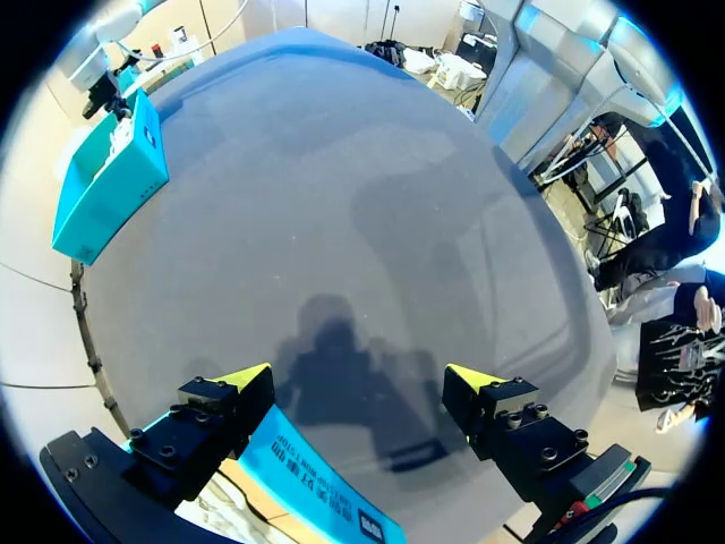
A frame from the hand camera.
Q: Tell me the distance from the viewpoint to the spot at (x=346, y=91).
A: 42.4 cm
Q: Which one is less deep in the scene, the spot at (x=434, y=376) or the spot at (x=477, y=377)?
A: the spot at (x=477, y=377)
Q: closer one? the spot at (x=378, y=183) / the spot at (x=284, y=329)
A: the spot at (x=284, y=329)
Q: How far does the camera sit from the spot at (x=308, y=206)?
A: 34.3 cm
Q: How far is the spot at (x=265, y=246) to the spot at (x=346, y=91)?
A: 40.5 cm
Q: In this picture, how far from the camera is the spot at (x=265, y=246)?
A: 32.3 cm
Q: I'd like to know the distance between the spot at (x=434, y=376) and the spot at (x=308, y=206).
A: 30.5 cm
